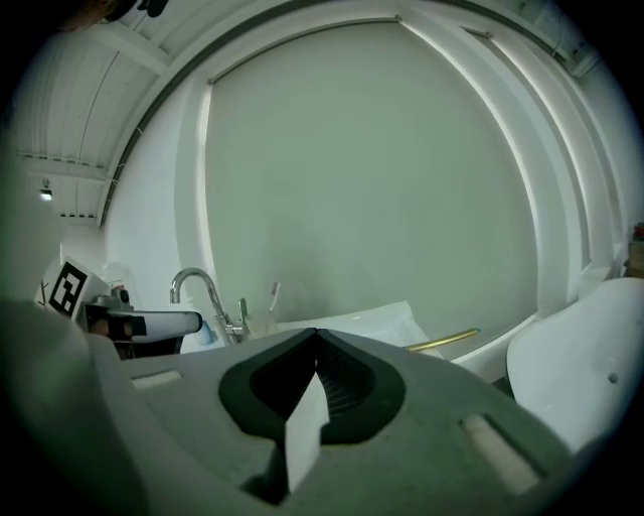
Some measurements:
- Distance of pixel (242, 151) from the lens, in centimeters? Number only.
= 57.4
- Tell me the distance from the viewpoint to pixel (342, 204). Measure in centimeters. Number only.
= 49.4
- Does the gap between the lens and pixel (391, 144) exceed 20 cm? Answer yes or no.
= Yes.
